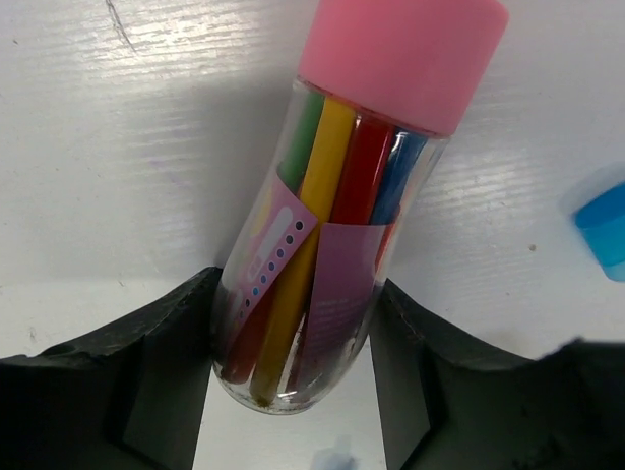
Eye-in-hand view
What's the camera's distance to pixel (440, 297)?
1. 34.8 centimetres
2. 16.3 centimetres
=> 2
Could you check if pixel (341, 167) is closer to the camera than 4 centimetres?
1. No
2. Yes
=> 1
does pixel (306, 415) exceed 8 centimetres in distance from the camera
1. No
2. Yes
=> 2
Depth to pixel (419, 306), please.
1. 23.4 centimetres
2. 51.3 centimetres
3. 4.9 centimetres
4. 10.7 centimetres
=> 4
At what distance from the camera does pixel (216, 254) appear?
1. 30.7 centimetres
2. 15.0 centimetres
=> 2
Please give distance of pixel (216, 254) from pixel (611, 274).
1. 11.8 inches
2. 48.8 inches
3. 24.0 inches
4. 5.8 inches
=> 4
